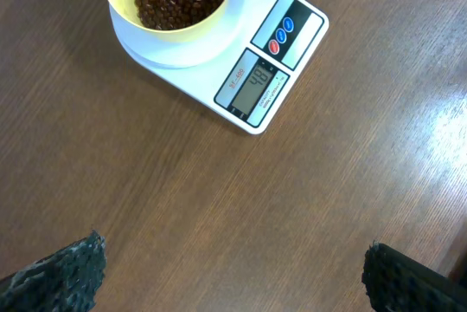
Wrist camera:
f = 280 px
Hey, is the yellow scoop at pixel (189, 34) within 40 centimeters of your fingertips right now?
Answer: yes
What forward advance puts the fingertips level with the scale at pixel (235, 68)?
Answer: The scale at pixel (235, 68): 23.3 centimeters.
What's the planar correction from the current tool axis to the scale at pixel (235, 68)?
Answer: In the end effector's frame, pointing the fingers straight at the scale at pixel (235, 68) calls for a shift of 0.3 centimeters to the left and 2.5 centimeters up.
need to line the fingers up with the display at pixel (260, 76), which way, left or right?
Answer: That's right.
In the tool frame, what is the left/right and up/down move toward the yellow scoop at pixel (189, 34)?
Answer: Go 4.4 centimeters to the left and 6.0 centimeters up.
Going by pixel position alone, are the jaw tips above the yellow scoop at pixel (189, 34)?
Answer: No.
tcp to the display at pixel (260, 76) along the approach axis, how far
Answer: 23.2 centimeters or so.
